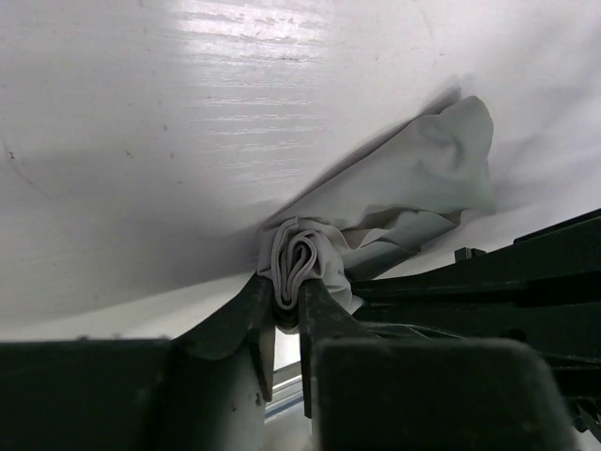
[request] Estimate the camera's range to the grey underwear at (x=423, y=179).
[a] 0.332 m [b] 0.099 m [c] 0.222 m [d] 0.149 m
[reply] [d]
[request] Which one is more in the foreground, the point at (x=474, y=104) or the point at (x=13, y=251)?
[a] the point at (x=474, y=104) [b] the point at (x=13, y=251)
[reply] [b]
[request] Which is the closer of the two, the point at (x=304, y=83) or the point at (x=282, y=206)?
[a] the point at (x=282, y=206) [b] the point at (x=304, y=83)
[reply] [b]
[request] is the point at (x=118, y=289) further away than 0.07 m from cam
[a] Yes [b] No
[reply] [a]
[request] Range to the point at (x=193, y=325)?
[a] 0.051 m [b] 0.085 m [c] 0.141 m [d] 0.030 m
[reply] [b]
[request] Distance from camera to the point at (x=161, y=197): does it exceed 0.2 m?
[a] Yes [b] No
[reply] [b]
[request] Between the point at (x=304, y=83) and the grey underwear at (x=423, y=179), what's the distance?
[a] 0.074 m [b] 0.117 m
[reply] [a]
